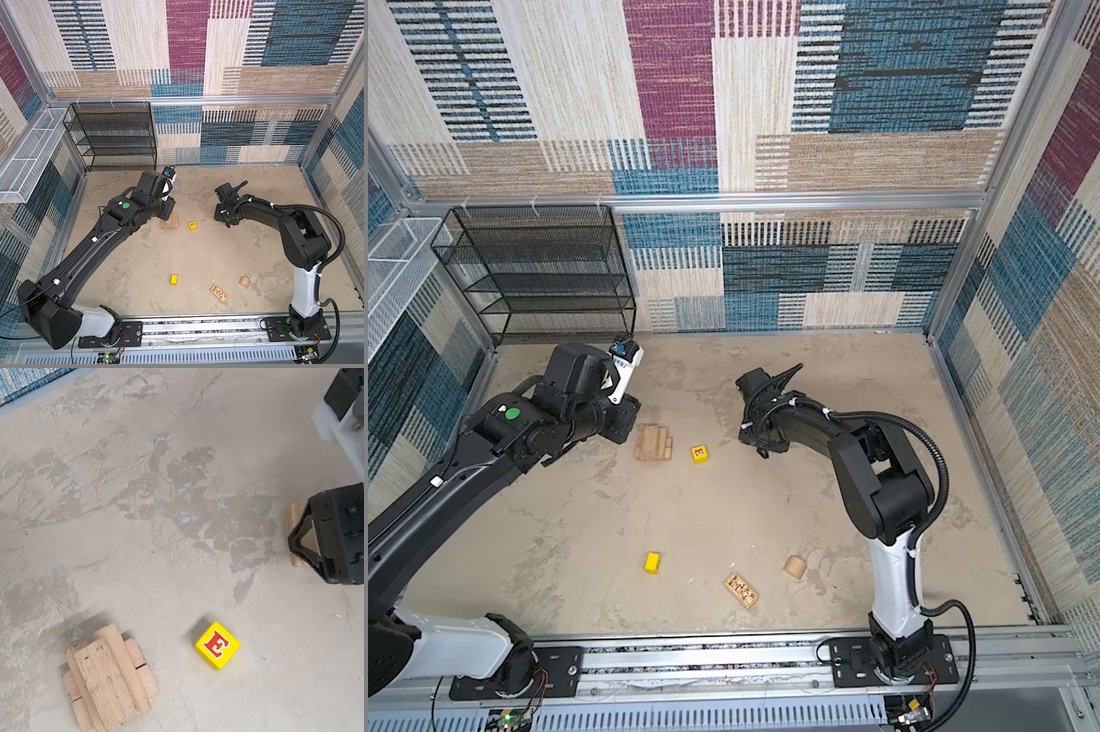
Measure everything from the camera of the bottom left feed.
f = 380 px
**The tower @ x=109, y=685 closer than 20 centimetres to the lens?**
no

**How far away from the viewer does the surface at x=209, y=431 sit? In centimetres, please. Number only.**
46.2

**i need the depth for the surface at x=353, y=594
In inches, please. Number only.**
15.5

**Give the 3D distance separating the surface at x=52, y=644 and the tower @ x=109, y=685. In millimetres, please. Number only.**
97

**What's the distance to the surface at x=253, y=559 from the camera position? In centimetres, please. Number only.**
40.3

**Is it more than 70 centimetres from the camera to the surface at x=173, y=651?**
no

